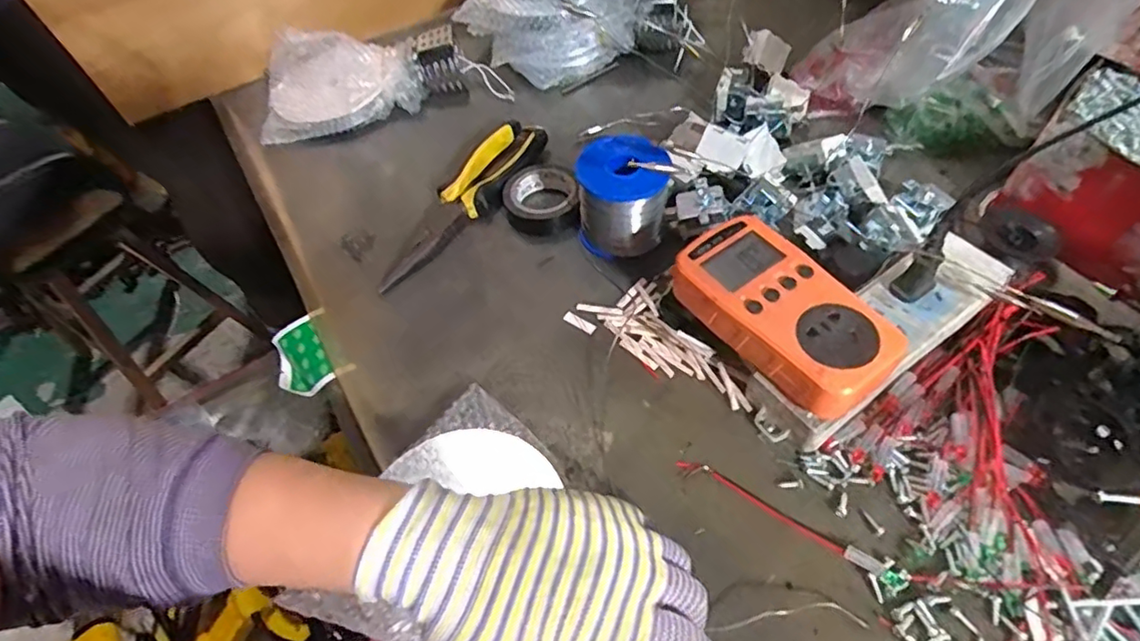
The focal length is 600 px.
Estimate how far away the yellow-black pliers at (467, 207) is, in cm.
47.5
